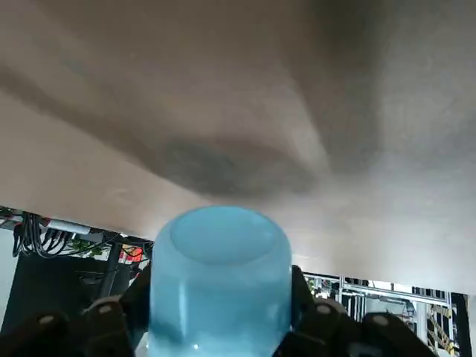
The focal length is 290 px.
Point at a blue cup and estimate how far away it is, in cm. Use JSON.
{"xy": [220, 280], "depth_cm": 10.0}
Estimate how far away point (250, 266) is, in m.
0.104
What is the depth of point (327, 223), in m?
0.211
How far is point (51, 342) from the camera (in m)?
0.094
